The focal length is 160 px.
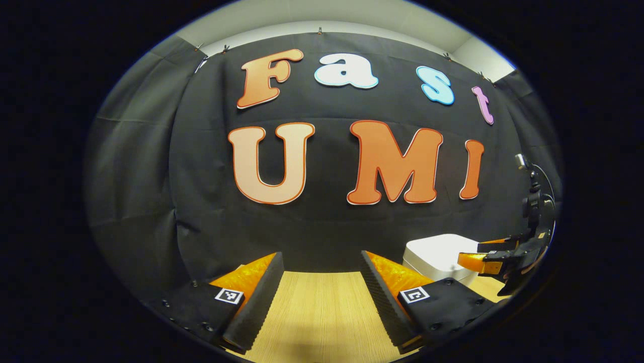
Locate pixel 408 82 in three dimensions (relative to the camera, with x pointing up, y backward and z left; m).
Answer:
(0.484, -0.471, -0.365)

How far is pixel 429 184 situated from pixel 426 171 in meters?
0.058

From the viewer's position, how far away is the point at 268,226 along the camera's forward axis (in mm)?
588

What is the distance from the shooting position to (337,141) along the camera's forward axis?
20.60 inches

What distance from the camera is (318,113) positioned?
508mm

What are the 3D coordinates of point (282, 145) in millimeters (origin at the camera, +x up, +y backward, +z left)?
(152, -537, 138)

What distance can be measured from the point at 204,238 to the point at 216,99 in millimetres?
689

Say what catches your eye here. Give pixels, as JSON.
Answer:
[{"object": "bin", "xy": [432, 255]}]

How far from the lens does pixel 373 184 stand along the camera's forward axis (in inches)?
21.10

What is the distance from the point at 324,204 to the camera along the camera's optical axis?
56.3 cm

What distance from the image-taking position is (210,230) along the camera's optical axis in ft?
1.773

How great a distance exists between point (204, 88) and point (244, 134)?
360 millimetres

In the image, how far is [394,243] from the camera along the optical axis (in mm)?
585

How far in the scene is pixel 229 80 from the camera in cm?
49.8

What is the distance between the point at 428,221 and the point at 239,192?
0.770 metres
